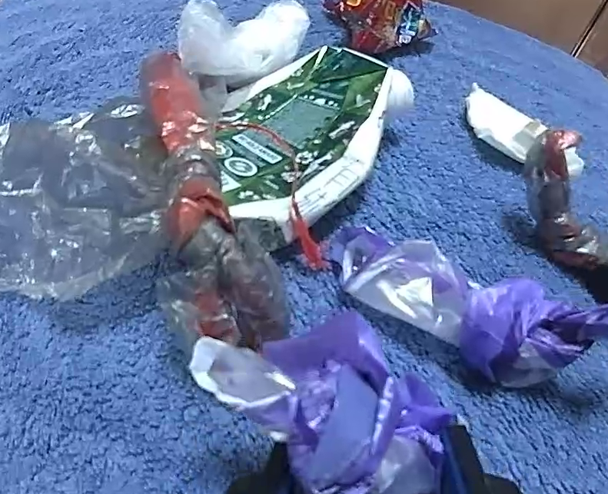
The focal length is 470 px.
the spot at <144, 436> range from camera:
12.0 cm
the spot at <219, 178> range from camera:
13.5 cm
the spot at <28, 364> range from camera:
12.6 cm
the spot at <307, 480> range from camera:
9.4 cm
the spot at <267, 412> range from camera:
9.4 cm
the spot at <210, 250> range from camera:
11.7 cm
